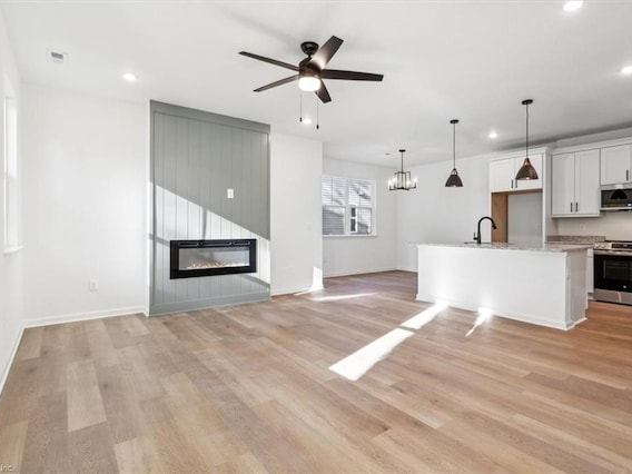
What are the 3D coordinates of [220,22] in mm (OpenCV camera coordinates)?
(-781, -1767, 2891)

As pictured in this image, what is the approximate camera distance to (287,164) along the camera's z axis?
244 inches

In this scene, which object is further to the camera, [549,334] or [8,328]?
[549,334]

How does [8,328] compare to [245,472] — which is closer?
[245,472]

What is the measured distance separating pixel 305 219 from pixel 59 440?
4830 millimetres

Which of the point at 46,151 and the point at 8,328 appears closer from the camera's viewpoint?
the point at 8,328

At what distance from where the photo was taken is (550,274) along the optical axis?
399 cm

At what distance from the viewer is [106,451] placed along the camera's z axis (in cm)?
188

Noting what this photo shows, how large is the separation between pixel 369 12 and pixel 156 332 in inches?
150

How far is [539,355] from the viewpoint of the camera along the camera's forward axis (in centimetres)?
310

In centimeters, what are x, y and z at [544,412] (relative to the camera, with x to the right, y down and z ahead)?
(146, 112, 214)

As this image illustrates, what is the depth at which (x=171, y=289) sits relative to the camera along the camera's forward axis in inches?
192

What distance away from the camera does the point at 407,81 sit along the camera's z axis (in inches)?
154

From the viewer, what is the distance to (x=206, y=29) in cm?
300

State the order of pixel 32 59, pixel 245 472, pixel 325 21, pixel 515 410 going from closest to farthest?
1. pixel 245 472
2. pixel 515 410
3. pixel 325 21
4. pixel 32 59

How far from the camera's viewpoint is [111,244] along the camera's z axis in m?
4.71

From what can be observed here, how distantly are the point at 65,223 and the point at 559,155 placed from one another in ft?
25.3

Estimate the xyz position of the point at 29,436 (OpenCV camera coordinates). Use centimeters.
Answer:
(-161, 112, 202)

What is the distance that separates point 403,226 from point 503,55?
20.7ft

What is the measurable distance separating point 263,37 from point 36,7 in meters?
1.72

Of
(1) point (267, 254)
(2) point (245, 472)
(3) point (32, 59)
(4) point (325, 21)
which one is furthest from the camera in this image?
(1) point (267, 254)

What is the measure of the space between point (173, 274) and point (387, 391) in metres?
3.51

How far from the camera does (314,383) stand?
2632 mm
